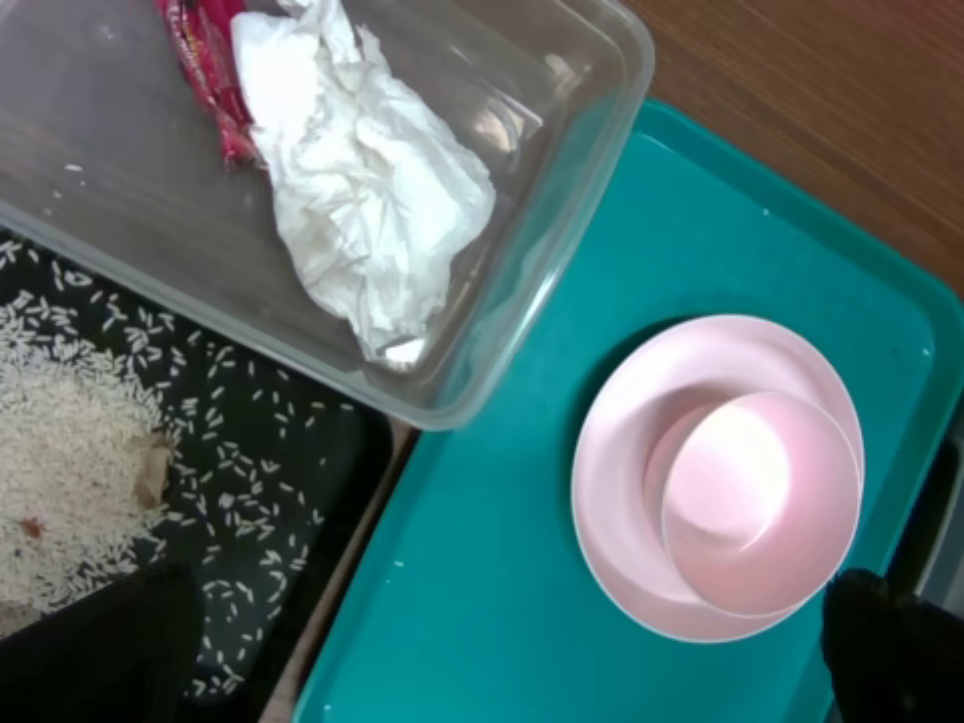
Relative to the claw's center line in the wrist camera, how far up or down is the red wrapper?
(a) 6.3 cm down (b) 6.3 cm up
b

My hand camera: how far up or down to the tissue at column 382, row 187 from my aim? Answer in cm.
1.3 cm up.

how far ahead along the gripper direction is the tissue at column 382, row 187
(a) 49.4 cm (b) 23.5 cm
b

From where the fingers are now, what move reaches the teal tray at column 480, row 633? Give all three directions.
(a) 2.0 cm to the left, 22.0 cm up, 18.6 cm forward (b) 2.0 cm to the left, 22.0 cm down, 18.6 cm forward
b

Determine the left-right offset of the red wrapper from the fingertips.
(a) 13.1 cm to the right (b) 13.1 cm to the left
b

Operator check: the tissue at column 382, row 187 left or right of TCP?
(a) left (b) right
a

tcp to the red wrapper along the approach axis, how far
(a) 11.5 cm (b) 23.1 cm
b

